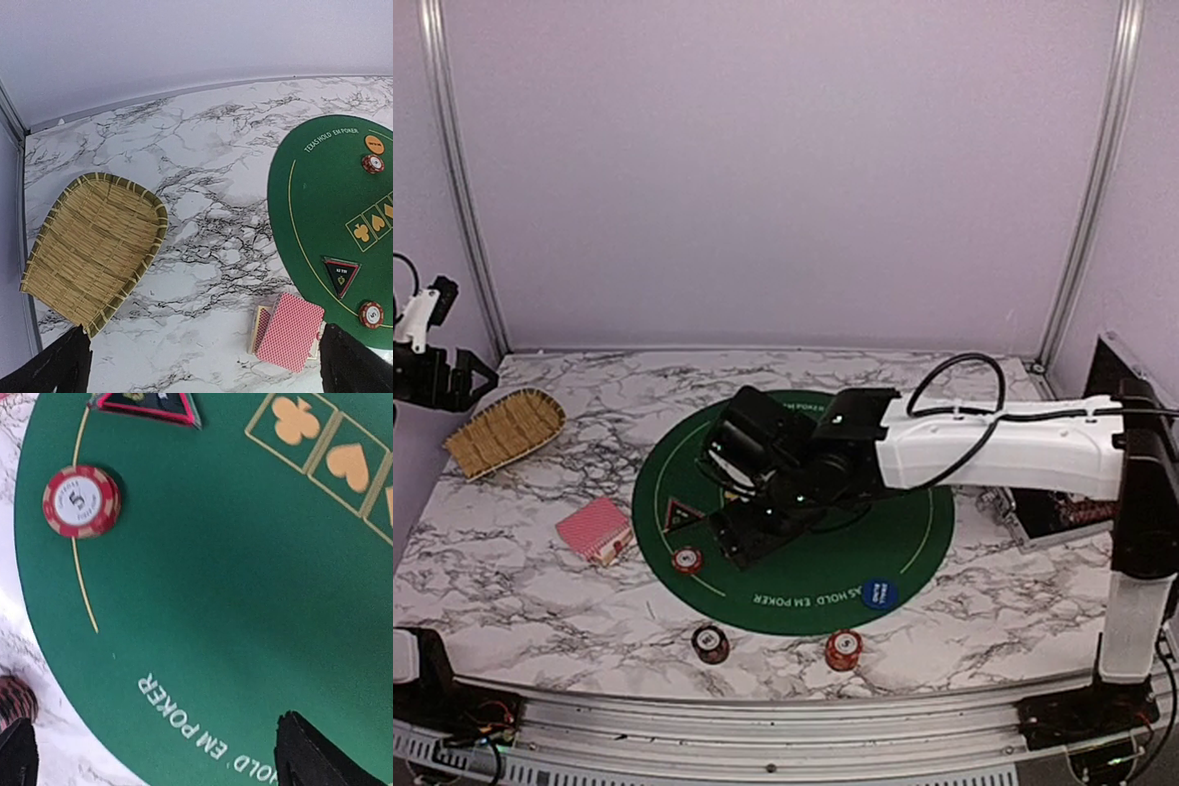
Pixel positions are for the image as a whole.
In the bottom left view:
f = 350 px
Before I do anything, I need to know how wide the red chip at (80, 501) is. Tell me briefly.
Probably around 1.7 inches.

